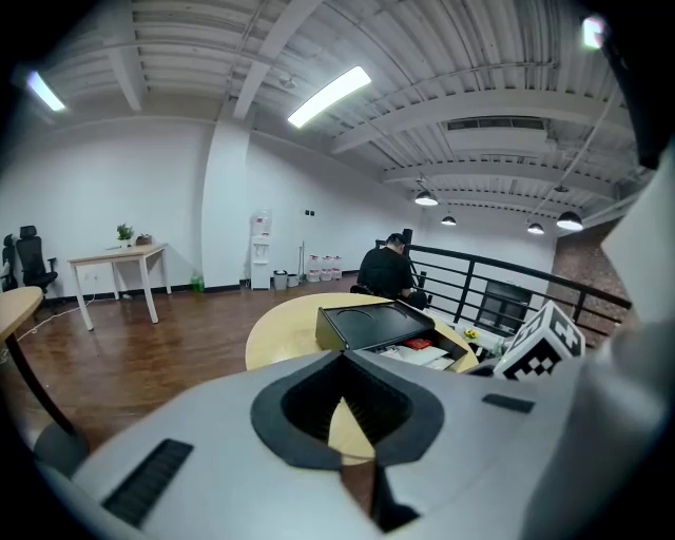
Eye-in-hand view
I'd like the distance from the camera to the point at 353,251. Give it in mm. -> About 3908 mm
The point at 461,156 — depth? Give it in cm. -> About 229.8 cm
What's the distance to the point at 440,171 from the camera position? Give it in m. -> About 2.771 m
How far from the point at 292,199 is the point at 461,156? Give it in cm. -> About 343.5 cm
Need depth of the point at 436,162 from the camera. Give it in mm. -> About 2829 mm
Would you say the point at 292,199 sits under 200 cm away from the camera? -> No
